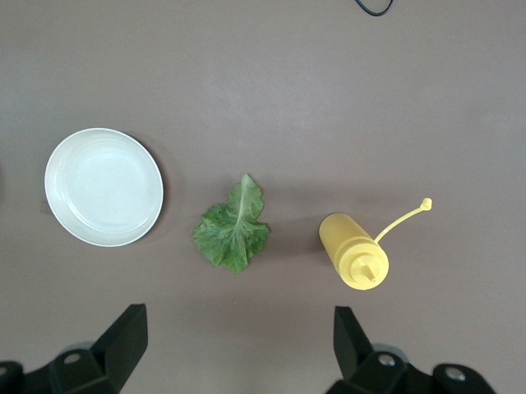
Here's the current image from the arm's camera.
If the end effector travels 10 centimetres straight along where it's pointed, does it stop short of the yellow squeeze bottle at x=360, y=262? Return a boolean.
true
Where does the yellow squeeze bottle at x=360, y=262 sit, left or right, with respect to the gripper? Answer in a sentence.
In the photo, the yellow squeeze bottle at x=360, y=262 is found to the right of the gripper.
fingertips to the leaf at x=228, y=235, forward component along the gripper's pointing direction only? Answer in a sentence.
The forward distance from the fingertips along the approach axis to the leaf at x=228, y=235 is 14.7 inches.
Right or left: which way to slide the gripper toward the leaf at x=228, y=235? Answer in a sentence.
In this image, the leaf at x=228, y=235 sits on the gripper's left.
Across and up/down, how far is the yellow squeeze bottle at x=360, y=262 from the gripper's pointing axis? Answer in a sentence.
Aligning the claw with the yellow squeeze bottle at x=360, y=262 in the gripper's own frame takes 5.0 inches right and 1.7 inches down.
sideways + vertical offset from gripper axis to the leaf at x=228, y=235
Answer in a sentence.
The sideways and vertical offset from the gripper's axis to the leaf at x=228, y=235 is 1.8 inches left and 1.9 inches down.
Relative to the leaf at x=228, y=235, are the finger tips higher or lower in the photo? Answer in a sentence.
The finger tips are lower in the photo.
